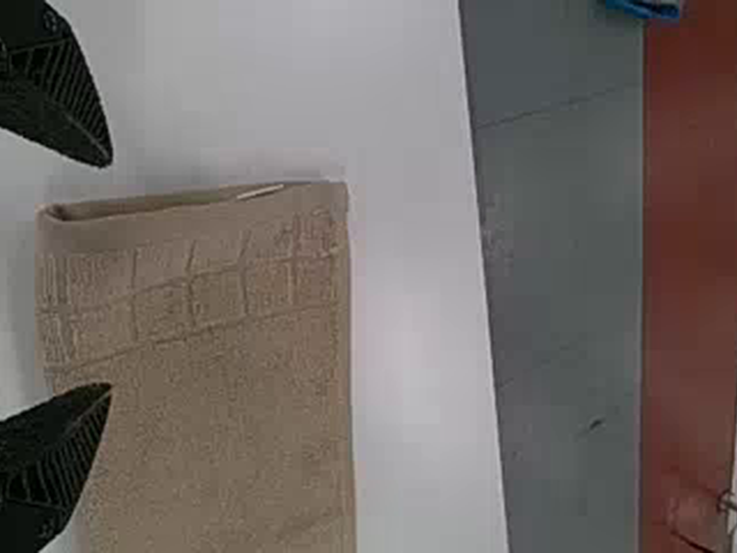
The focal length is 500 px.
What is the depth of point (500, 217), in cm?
149.5
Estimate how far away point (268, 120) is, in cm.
26.6
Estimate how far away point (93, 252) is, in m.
0.23
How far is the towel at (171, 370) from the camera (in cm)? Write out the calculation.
Physical span ≈ 17.4 cm
Endpoints: (47, 373), (349, 367)
Apparent span = √((349 - 47)² + (373 - 367)²) = 302 px
Depth = focal length · physical span / apparent span = 500 · 17.4 / 302 = 28.8 cm
